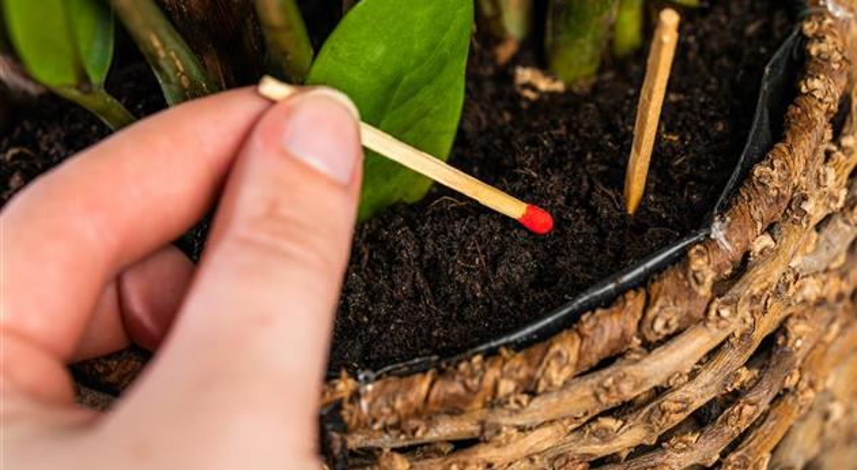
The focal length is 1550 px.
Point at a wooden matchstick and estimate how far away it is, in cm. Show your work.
Location: (433, 166)
Edges: (259, 82), (552, 226)
Size in the image = sqrt((552 - 259)^2 + (226 - 82)^2) = 326 px
Physical size ≈ 4.6 cm
Distance from the camera = focal length * physical size / size in the image = 1550 * 4.6 / 326 = 21.9 cm
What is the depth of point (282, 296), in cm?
18.3
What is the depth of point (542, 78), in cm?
28.3
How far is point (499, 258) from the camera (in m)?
0.237
